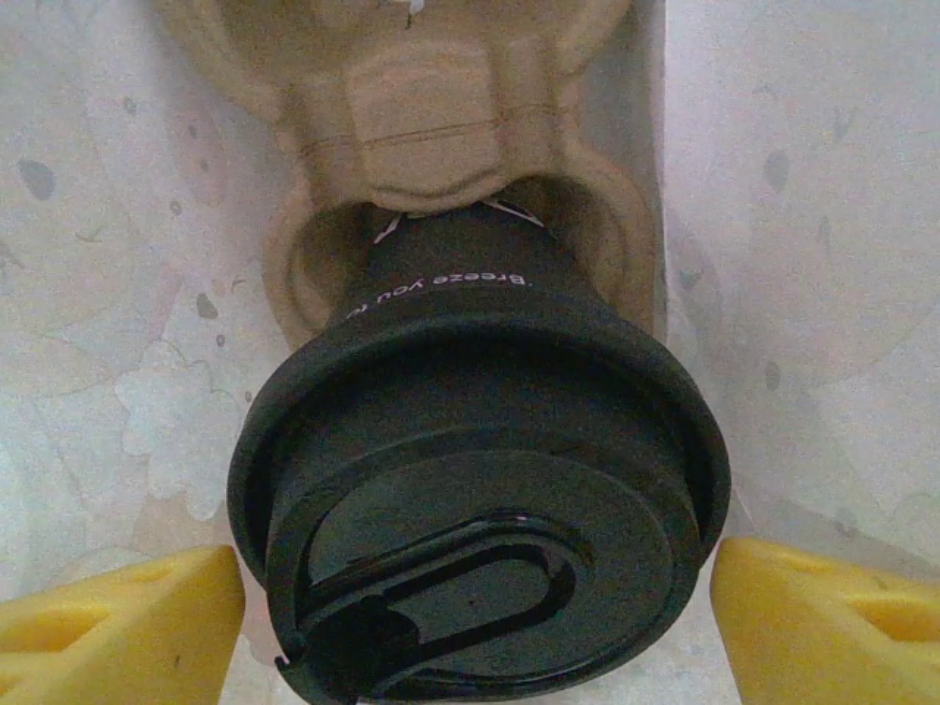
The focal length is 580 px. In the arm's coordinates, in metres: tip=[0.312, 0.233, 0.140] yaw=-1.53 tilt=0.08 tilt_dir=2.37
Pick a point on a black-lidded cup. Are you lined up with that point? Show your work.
Black-lidded cup: at (485, 500)
Spot straight below the gripper: (478, 570)
Error right in the picture ≈ 0.002 m
Error up in the picture ≈ 0.023 m
Picture right, in the arm's axes = (cos(yaw), sin(yaw)) = (cos(-1.53), sin(-1.53)) = (0.041, -0.999)
Picture up, in the arm's axes = (-sin(yaw), cos(yaw)) = (0.999, 0.041)
Move = error right * picture right + error up * picture up = 0.002 * (0.041, -0.999) + 0.023 * (0.999, 0.041) = (0.023, -0.001) m
Goal = tip + move = (0.312, 0.233) + (0.023, -0.001) = (0.335, 0.232) m
Distance to move = sqrt(0.023^2 + (-0.001)^2) = 0.023 m
Lined up (within 0.02 m)? 0.023 >= 0.02, so no
